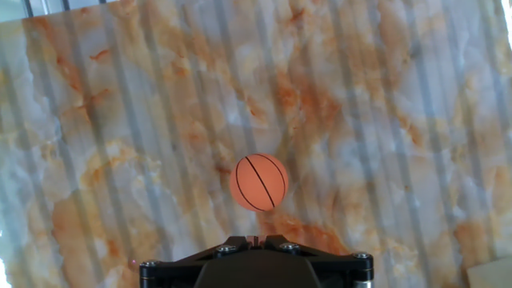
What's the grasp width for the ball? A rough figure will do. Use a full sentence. The ball has a width of 6 cm.
